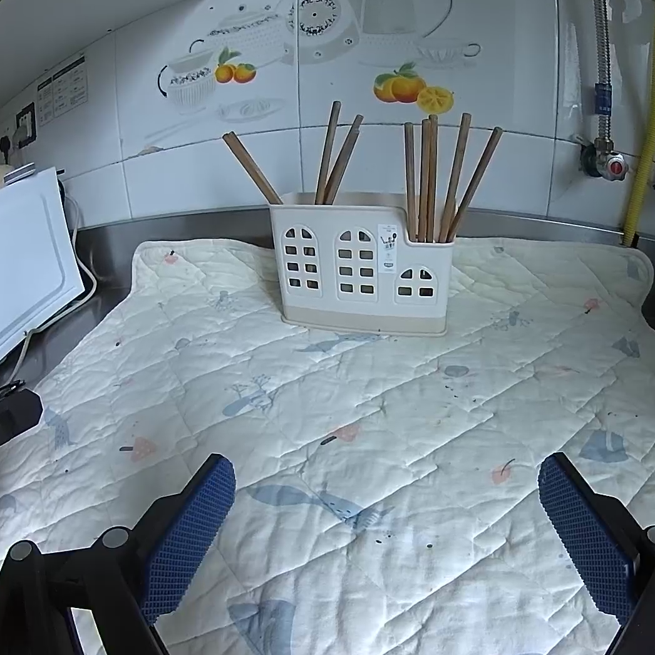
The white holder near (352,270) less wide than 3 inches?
No

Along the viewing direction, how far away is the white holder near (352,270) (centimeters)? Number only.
39.1

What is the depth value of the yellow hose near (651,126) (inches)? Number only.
13.3

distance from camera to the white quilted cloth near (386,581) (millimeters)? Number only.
197

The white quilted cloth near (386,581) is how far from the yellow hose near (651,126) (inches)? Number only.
21.9

